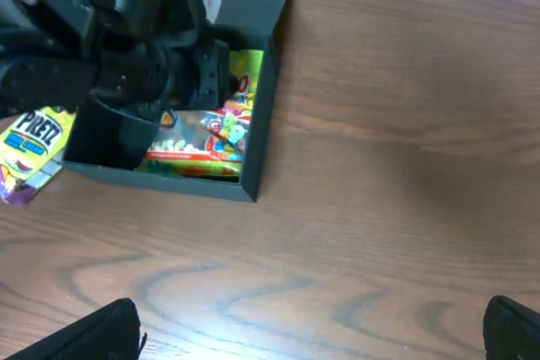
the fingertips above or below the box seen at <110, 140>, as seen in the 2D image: Below.
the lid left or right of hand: Left.
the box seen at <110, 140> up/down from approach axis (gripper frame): Down by 5 cm.
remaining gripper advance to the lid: 38 cm.
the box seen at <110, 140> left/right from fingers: Left by 25 cm.
